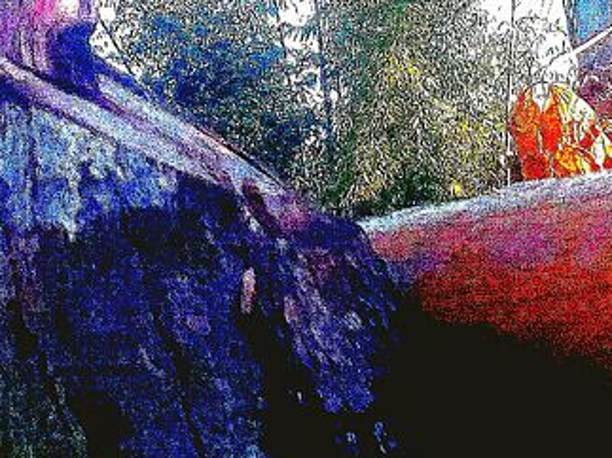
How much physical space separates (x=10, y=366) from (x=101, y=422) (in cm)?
6

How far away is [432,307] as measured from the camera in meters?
0.47

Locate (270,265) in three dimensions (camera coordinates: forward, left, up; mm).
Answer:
(458, 12, -11)

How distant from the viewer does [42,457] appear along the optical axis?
493mm

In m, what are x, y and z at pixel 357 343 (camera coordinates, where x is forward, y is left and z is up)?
(0.45, -0.01, -0.03)

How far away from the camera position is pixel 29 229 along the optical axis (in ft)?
1.62

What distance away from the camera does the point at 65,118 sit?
19.7 inches

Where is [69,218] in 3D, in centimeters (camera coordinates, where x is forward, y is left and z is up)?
(48, 8, 0)

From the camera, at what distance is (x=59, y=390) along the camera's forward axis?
1.55 ft

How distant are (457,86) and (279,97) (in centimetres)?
107

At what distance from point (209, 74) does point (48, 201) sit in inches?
346

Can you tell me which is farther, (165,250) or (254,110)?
(254,110)

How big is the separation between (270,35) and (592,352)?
9.33 meters

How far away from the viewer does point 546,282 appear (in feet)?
1.46

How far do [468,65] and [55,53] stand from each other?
8952 millimetres

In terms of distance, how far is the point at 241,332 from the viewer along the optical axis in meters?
0.45

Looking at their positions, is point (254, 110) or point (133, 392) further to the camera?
point (254, 110)

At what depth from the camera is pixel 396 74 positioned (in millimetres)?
8872

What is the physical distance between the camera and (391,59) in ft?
29.4

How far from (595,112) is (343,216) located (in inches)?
107
